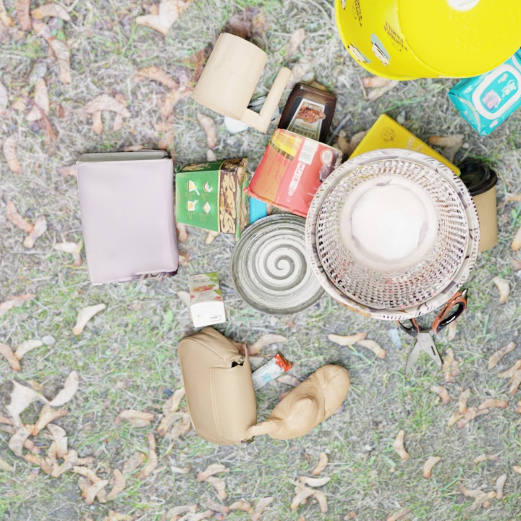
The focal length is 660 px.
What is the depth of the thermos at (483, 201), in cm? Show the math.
Opposite edges: (470, 157), (493, 247)
Physical span parallel to the image plane ~ 15.7 cm
Span in the image = sqrt((493 - 470)**2 + (247 - 157)**2) = 93 px
Depth = focal length * physical span / span in the image = 660 * 15.7 / 93 = 111.4 cm
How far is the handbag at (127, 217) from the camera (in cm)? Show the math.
Opposite edges: (127, 151), (127, 281)
Physical span parallel to the image plane ~ 20.5 cm
Span in the image = 281 - 151 = 130 px
Depth = focal length * physical span / span in the image = 660 * 20.5 / 130 = 104.1 cm
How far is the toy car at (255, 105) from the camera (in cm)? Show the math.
Opposite edges: (230, 133), (277, 106)
Physical span parallel to the image plane ~ 8.5 cm
Span in the image = sqrt((277 - 230)**2 + (133 - 106)**2) = 54 px
Depth = focal length * physical span / span in the image = 660 * 8.5 / 54 = 103.9 cm
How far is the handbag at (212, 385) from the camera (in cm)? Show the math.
Opposite edges: (207, 326), (229, 444)
Physical span parallel to the image plane ~ 20.9 cm
Span in the image = sqrt((229 - 207)**2 + (444 - 326)**2) = 120 px
Depth = focal length * physical span / span in the image = 660 * 20.9 / 120 = 114.9 cm
